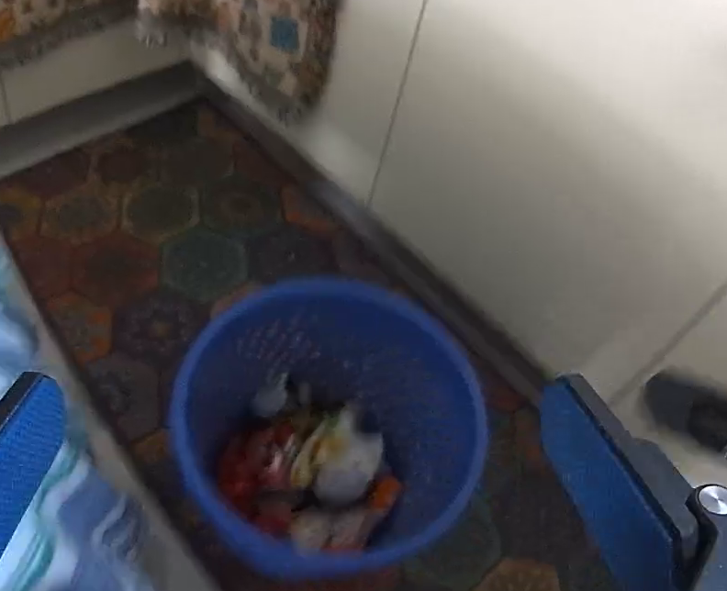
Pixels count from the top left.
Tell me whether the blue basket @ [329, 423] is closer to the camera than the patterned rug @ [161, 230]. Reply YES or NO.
YES
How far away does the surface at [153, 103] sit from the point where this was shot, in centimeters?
94.1 centimeters
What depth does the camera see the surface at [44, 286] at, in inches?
28.3 inches
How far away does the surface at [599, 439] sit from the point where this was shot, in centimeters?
8.7 centimeters
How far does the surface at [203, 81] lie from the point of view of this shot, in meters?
0.973 meters
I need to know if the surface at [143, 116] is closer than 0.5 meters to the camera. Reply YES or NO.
NO
